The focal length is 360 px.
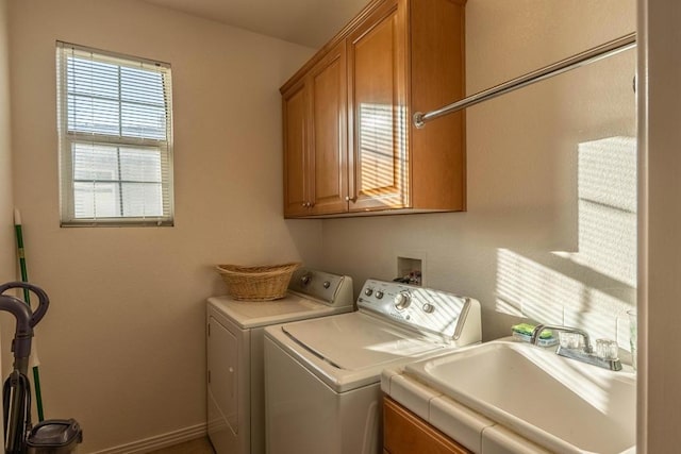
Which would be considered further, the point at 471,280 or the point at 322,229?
the point at 322,229

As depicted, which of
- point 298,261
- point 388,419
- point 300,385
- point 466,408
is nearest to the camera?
point 466,408

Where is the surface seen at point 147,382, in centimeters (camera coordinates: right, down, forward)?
(-115, 92, 215)

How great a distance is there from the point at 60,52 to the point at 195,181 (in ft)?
3.06

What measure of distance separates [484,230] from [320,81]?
1198 mm

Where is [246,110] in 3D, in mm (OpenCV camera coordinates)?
(-632, -785, 2420)

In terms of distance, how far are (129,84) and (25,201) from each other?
2.74ft

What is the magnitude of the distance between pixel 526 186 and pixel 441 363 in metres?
0.74

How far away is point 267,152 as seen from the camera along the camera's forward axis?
251 cm

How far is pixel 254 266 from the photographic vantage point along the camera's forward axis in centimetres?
244

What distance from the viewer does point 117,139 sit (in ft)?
6.78

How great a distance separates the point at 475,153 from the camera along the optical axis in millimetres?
1549

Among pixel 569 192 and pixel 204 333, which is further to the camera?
pixel 204 333

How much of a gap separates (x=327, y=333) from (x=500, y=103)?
46.4 inches

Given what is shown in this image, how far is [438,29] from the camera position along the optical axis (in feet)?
4.88

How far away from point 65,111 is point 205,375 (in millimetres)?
1726

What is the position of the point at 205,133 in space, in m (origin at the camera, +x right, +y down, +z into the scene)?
(-0.85, -0.59, 2.29)

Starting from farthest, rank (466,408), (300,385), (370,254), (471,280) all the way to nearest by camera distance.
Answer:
(370,254), (471,280), (300,385), (466,408)

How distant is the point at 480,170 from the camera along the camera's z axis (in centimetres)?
153

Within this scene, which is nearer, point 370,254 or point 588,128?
point 588,128

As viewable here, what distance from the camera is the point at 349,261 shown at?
240cm

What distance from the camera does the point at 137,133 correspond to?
83.4 inches

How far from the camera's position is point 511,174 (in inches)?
55.5
